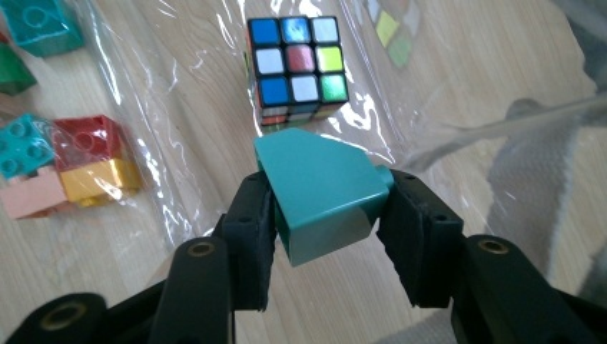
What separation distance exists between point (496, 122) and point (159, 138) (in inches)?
11.12

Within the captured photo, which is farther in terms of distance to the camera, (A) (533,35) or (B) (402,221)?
(A) (533,35)

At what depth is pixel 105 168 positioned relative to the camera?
188mm

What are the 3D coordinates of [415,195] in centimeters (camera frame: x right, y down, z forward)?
(3.0, 0.6, 8.2)

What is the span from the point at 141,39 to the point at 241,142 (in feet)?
0.34

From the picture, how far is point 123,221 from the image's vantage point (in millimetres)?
217

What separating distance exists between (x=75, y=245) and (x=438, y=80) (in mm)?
309

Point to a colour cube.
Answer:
(298, 68)

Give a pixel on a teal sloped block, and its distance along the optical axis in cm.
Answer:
[322, 197], 8.7 cm

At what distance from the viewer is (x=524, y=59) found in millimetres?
288

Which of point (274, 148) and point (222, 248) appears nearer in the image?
point (222, 248)

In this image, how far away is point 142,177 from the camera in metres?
0.22

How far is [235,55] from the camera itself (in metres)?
0.24

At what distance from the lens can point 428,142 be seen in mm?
263

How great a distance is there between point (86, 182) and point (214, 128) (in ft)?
0.29

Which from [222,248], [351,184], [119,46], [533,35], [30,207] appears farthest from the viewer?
[533,35]

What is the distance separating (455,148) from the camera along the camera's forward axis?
0.27 meters

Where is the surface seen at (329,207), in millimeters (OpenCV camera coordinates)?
(7, 10, 85)

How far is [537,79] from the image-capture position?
0.29 m
